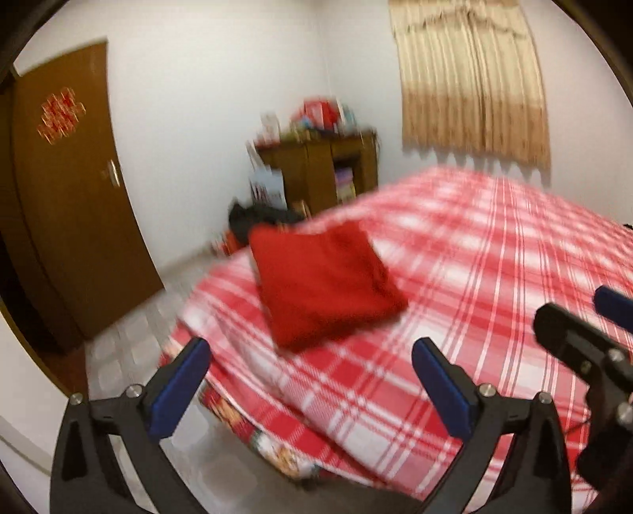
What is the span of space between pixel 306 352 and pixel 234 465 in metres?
0.69

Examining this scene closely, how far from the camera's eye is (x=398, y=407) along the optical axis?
0.20 m

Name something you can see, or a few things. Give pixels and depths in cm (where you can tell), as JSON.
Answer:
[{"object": "beige curtain", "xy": [471, 78]}, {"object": "folded red fleece garment", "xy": [323, 288], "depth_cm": 30.5}, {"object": "wooden cabinet", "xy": [321, 174], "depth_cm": 179.0}, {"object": "brown door", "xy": [67, 190]}]

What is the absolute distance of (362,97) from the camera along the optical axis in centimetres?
205.7

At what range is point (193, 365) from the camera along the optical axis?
0.09 metres

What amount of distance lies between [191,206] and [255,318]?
1.63m

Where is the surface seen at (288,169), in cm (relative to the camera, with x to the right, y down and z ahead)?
(-16.4, -78.8, 178.4)

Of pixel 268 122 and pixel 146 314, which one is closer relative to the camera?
pixel 146 314

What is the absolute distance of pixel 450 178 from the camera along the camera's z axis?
37.37 inches

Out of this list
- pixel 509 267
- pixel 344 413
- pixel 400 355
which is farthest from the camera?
pixel 509 267

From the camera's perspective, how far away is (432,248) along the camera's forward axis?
431 millimetres

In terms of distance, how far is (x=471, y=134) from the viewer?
1.52m

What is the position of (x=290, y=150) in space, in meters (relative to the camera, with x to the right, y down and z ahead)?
(-0.143, -0.901, 1.675)

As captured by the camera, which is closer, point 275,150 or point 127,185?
point 127,185

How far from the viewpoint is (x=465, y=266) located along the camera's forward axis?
370mm

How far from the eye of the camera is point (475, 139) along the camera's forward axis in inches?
59.16

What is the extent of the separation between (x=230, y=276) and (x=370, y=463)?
364 mm

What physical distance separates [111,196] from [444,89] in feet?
8.78
